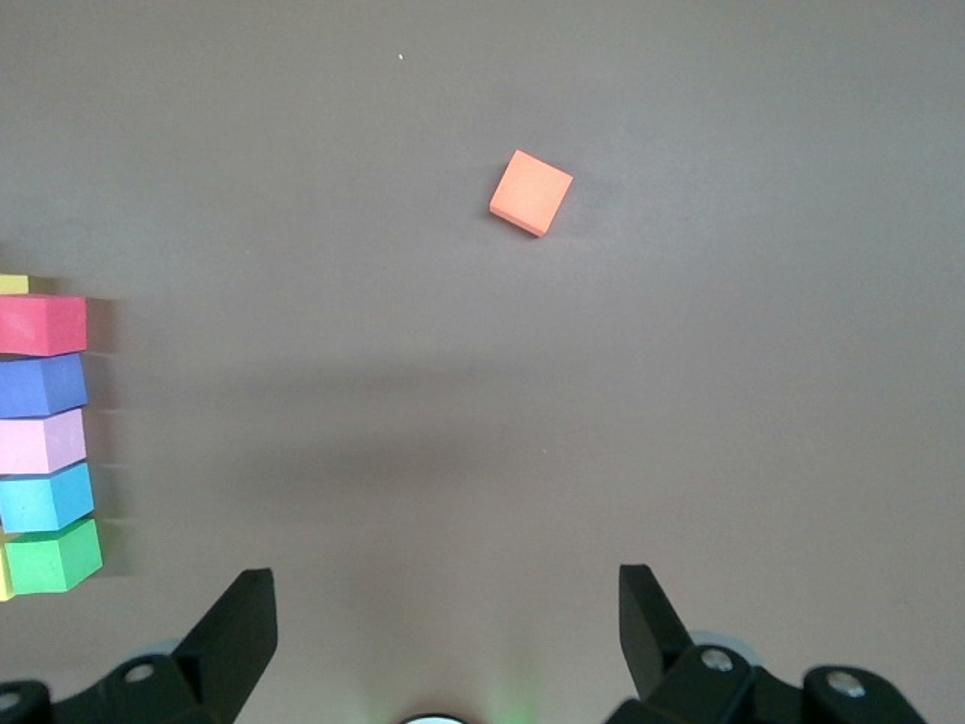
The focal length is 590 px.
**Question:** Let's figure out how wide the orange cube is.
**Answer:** roughly 60 mm

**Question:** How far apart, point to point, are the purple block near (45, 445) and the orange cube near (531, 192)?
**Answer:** roughly 579 mm

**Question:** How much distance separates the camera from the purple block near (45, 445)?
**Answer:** roughly 621 mm

